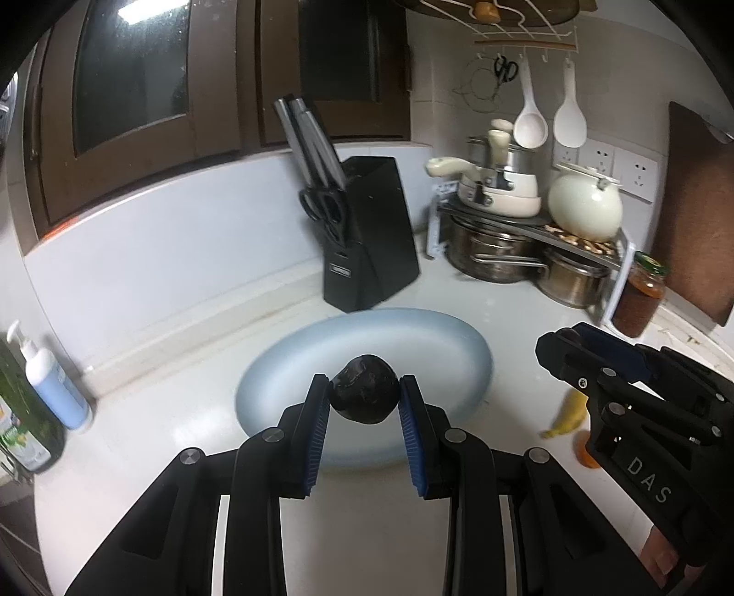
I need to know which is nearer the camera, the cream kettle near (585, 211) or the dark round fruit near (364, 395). It's the dark round fruit.
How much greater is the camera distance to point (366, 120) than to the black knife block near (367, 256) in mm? 86 mm, approximately.
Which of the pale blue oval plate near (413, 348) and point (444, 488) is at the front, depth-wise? The closer one is point (444, 488).
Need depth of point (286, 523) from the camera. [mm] Point (286, 523) sits about 187 mm away.
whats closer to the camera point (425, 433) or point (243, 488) Pretty sure it's point (243, 488).
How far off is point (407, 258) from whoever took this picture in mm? It's about 471 mm away.
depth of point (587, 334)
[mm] Somewhere near 122 mm.
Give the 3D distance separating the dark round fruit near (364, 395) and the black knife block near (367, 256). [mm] Estimated: 307 mm.
